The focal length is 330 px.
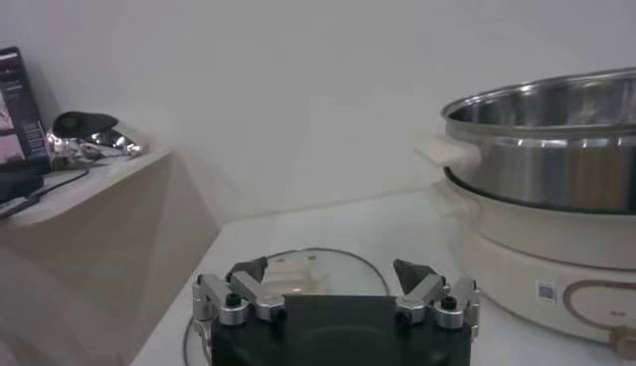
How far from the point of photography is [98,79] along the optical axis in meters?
0.689

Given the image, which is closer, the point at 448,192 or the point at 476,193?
the point at 476,193

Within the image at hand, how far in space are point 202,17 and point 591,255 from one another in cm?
70.4

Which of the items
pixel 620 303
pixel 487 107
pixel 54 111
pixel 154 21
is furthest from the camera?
pixel 54 111

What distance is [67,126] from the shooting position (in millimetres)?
640

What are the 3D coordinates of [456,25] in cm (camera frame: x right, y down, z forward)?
(25.9, -30.0, 61.2)

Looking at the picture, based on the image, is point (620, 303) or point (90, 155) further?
point (90, 155)

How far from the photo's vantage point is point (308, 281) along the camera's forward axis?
49.1cm

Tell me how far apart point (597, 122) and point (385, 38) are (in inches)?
14.63

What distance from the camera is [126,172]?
581mm

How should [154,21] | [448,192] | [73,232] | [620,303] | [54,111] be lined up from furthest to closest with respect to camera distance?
[73,232], [54,111], [154,21], [448,192], [620,303]

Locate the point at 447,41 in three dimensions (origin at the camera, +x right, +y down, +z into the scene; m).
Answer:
(0.245, -0.274, 0.623)

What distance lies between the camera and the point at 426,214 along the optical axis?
0.640m

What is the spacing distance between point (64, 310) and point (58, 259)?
16.8 centimetres

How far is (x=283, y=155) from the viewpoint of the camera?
0.719 meters

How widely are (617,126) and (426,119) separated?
435mm

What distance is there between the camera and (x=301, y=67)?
65.5 cm

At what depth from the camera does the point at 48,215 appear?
42.2cm

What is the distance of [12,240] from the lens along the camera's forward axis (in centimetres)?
83.7

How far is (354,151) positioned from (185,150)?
0.375m

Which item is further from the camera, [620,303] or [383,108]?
[383,108]

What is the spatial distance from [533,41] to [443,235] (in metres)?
0.409

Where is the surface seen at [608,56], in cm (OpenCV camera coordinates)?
(54.4, -24.1, 61.0)
